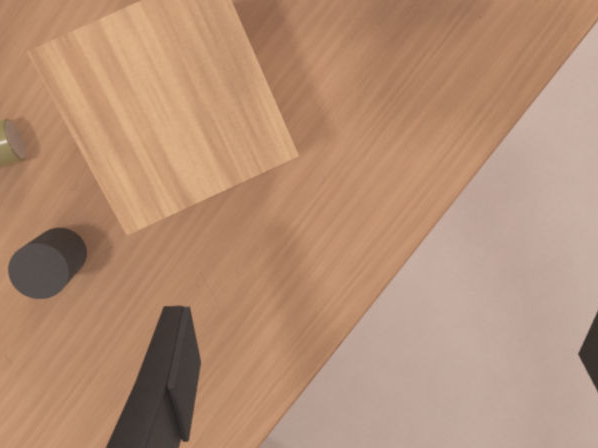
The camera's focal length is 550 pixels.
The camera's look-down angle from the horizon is 76°.
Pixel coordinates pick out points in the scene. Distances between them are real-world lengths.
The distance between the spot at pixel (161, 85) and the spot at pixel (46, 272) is 0.074 metres.
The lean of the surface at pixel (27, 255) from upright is 90°.
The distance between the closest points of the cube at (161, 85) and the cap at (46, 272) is 0.027 metres.
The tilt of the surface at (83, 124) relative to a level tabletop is 0°.
